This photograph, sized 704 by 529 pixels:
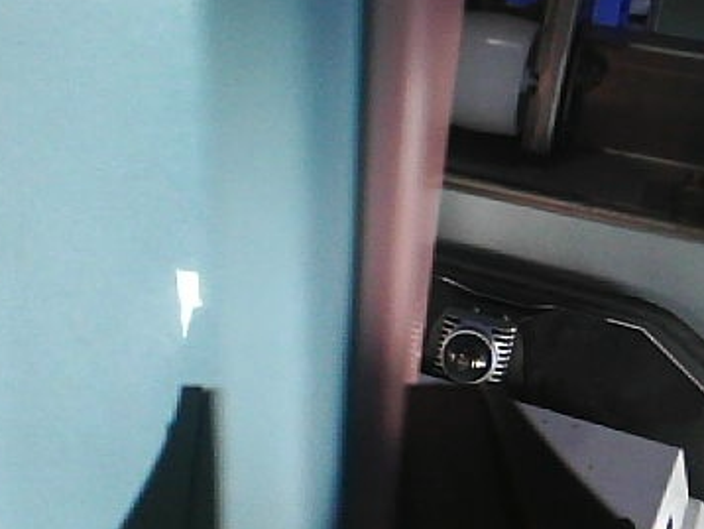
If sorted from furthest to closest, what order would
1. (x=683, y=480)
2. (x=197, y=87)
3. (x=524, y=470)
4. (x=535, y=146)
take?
(x=683, y=480) > (x=535, y=146) > (x=197, y=87) > (x=524, y=470)

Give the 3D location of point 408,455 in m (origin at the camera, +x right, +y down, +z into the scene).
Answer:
(0.006, 0.019, 0.099)

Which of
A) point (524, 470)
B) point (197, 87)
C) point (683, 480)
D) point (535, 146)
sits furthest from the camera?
point (683, 480)

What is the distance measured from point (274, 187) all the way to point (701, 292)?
2.588 feet

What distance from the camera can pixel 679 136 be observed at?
24.2 cm

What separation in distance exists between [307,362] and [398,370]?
0.015 m

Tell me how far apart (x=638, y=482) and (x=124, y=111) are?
74.5cm

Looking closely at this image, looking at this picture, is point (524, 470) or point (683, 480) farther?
point (683, 480)

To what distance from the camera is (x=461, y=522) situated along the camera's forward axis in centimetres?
9.0

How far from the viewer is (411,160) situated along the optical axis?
10.2 cm

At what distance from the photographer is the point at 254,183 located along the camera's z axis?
132mm

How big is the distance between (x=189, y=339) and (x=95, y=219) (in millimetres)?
23

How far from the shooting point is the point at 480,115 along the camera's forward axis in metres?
0.249

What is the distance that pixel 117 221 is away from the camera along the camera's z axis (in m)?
0.143

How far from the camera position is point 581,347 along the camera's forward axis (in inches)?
34.08

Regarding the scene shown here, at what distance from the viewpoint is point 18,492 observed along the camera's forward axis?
16.8cm

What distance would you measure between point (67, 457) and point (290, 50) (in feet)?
0.267

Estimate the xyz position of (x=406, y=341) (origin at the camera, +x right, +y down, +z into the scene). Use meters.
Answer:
(0.006, 0.008, 0.105)

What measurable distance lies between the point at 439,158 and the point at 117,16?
50 mm

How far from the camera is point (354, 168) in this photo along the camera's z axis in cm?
10.0

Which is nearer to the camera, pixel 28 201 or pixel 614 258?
pixel 28 201

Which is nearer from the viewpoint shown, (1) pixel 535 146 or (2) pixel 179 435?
(2) pixel 179 435

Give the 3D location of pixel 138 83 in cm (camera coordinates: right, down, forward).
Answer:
(-2.9, -2.5, 13.3)
